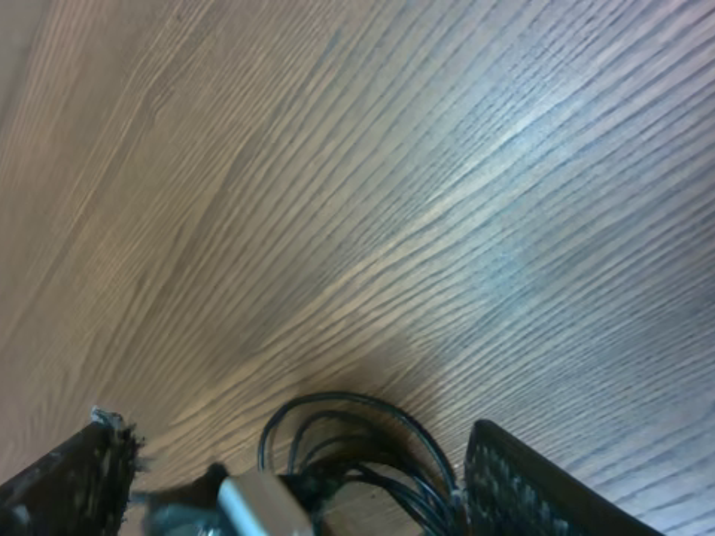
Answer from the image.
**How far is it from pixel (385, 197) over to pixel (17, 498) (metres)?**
0.266 meters

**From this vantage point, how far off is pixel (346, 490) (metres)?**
0.359 meters

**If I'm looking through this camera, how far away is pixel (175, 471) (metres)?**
0.442 meters

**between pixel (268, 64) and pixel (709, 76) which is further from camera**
pixel (268, 64)

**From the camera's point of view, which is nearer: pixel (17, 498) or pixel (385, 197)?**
pixel (17, 498)

